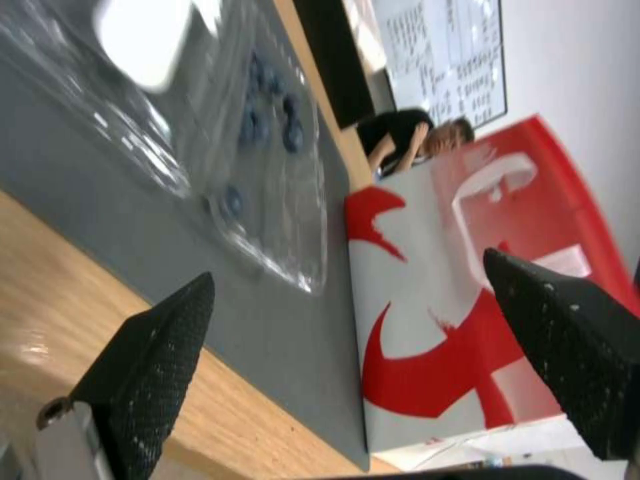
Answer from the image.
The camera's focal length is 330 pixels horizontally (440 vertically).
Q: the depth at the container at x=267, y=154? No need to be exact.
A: 1 foot.
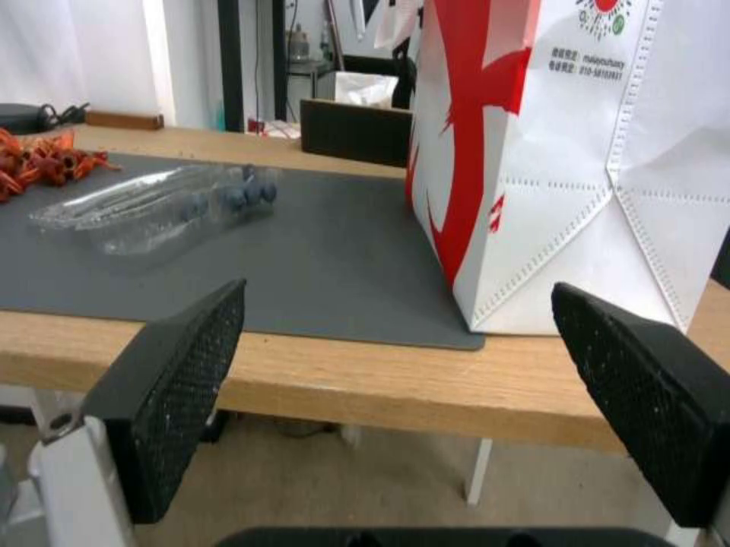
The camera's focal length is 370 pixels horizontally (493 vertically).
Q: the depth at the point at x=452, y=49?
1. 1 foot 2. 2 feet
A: 1
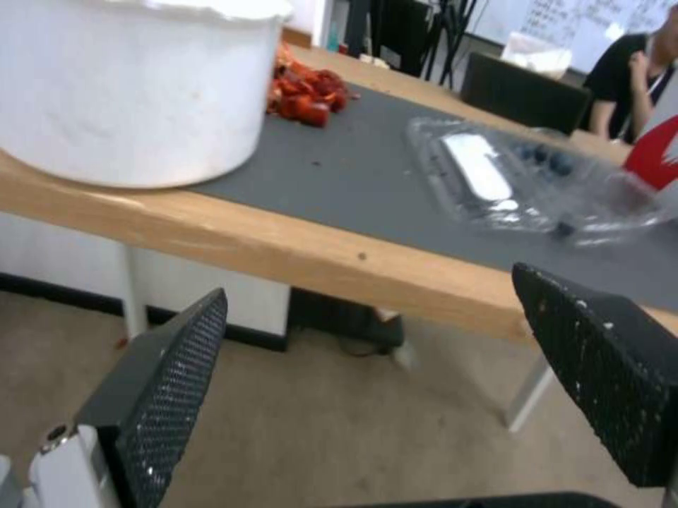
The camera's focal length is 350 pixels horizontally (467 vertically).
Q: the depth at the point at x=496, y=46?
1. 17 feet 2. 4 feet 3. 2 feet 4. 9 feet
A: 4
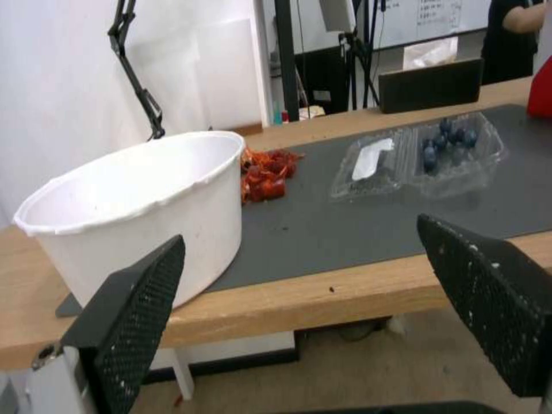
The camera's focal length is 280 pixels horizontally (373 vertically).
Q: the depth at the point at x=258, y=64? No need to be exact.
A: 3 feet.
